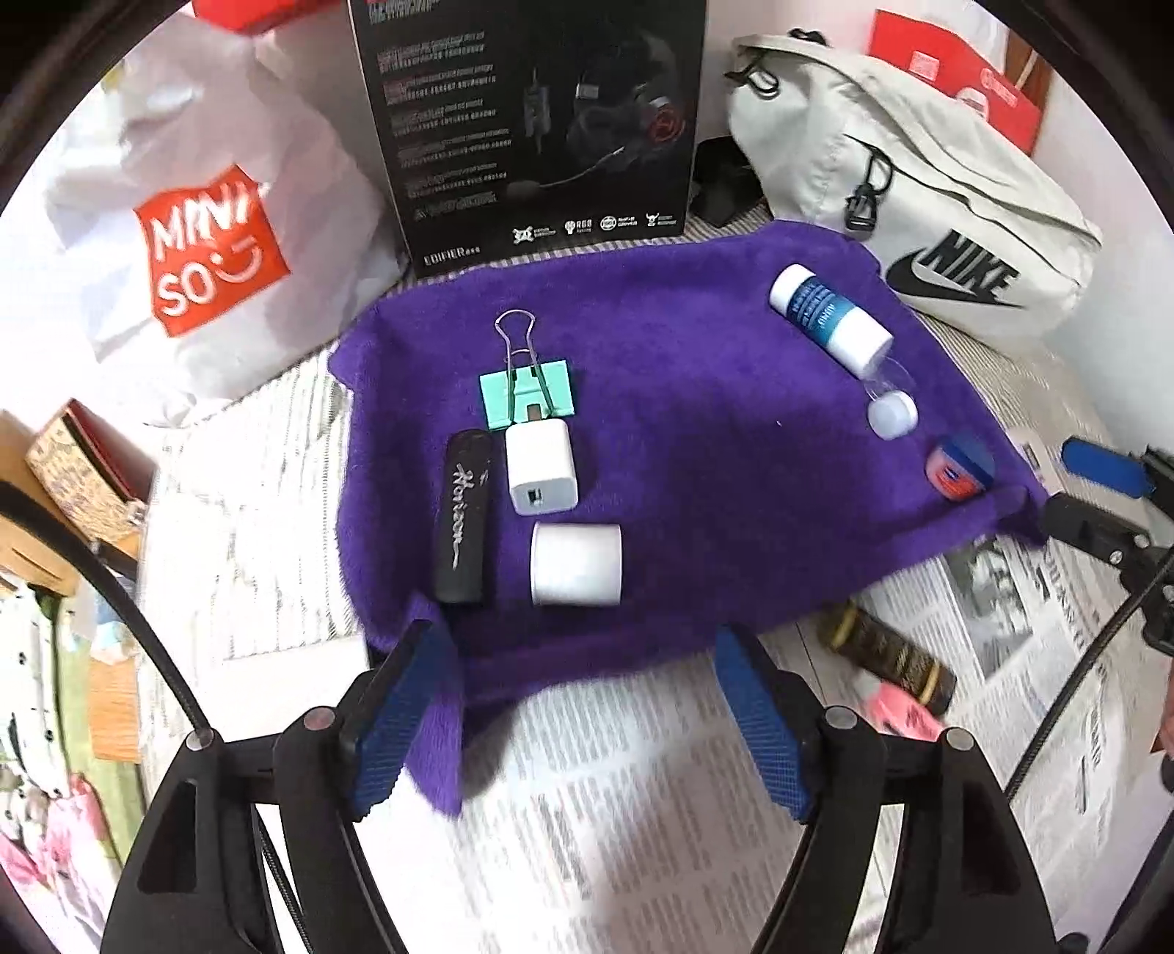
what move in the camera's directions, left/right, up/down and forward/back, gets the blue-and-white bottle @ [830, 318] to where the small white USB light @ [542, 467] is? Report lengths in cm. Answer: 15.8 cm to the left; 9.4 cm down; 4.1 cm back.
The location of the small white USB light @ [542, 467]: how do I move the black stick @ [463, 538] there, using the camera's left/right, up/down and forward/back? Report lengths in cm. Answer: 3.2 cm to the right; 2.7 cm up; 0.4 cm back.
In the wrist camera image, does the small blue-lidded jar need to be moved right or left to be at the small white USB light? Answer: Left.
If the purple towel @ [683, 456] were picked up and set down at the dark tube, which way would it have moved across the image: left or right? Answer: Right.
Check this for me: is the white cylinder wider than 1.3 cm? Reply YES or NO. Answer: YES.
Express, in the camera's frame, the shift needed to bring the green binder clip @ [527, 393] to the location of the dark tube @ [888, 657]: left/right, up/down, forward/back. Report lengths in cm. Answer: 15.6 cm to the right; 11.7 cm down; 5.5 cm back.
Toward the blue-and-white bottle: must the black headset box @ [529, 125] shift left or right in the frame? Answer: Right.
